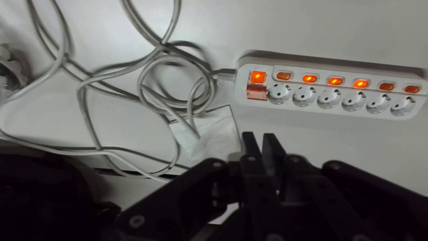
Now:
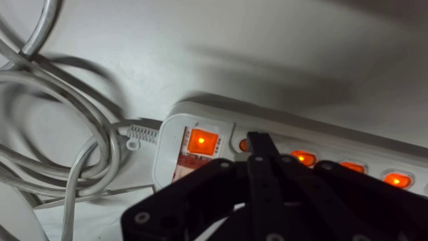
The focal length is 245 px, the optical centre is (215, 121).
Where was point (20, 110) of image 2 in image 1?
[158, 73]
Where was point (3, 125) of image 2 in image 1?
[150, 82]
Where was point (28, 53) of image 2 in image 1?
[164, 43]
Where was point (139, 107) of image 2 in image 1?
[220, 63]
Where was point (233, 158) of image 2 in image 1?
[274, 83]
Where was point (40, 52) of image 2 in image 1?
[168, 41]
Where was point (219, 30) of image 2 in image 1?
[261, 15]
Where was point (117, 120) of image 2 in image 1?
[208, 71]
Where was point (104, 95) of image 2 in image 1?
[200, 59]
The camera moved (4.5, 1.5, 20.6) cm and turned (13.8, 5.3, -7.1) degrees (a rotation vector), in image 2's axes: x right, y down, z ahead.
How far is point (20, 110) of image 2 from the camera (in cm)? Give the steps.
Match in image 1: (158, 73)
Lens distortion: small
With the camera's turn undone = (158, 73) rotated by (-13.8, -5.3, 7.1) degrees = (138, 124)
Parallax in x = 138 - 20 = 118 px
Pixels from centre = 138 - 215 = -77 px
Depth = (focal length · move right - pixels from centre · move ahead) / parallax = (245 · 4.5 - (-77) · 20.6) / 118 = (1102.5 - (-1586.2)) / 118 = 2688.7 / 118 = 22.8 cm
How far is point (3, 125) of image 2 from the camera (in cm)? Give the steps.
Match in image 1: (150, 82)
Lens distortion: small
With the camera's turn undone = (150, 82) rotated by (-13.8, -5.3, 7.1) degrees = (128, 132)
Parallax in x = 128 - 3 = 125 px
Pixels from centre = 128 - 215 = -87 px
Depth = (focal length · move right - pixels from centre · move ahead) / parallax = (245 · 4.5 - (-87) · 20.6) / 125 = (1102.5 - (-1792.2)) / 125 = 2894.7 / 125 = 23.2 cm
